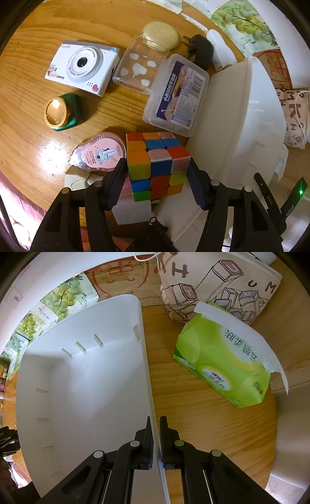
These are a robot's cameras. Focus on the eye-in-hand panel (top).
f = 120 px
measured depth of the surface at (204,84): 5.1 inches
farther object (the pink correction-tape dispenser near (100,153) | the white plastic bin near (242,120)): the pink correction-tape dispenser
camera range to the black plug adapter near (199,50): 5.2 inches
